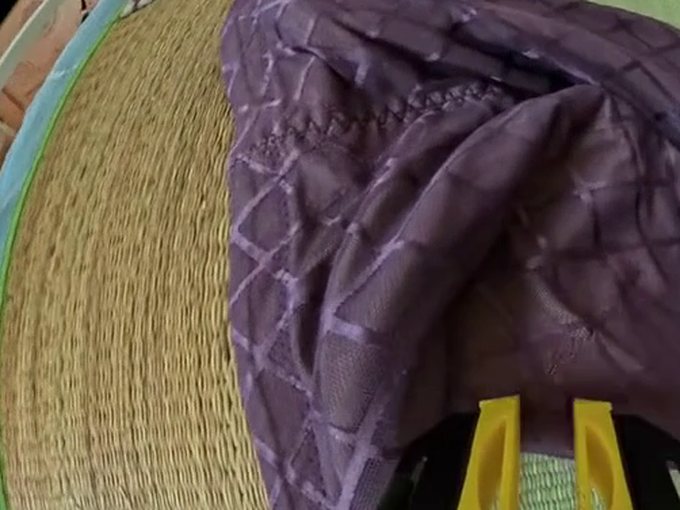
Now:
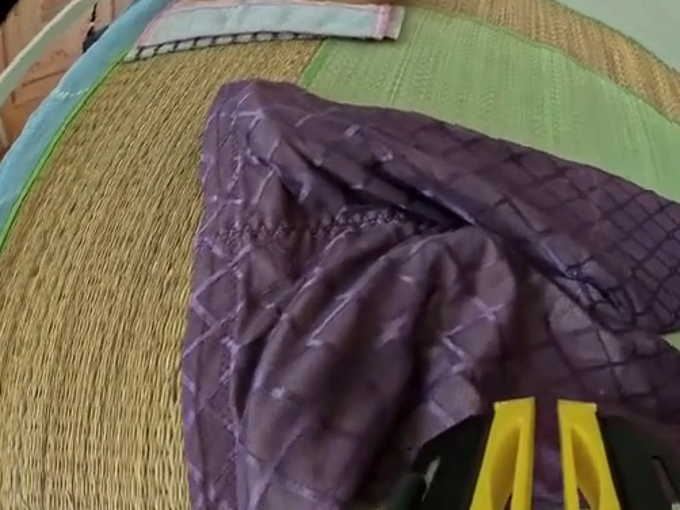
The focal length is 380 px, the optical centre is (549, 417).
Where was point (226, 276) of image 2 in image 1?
[272, 194]
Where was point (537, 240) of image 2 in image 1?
[678, 117]
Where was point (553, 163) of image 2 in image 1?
[671, 32]
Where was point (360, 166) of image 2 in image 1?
[434, 31]
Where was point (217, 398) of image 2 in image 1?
[277, 350]
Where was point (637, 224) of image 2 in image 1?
out of view
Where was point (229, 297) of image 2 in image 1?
[279, 220]
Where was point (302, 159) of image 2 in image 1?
[352, 34]
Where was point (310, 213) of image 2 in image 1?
[373, 98]
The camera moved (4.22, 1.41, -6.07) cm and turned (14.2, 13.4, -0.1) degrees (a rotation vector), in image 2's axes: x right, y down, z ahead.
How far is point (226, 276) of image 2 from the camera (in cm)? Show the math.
Same point in image 1: (272, 194)
Lens distortion: too large to triangulate
Depth by eye ≈ 19.5 cm
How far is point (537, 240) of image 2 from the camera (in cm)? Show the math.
Same point in image 1: (678, 117)
Lens distortion: too large to triangulate
Depth by eye ≈ 30.3 cm
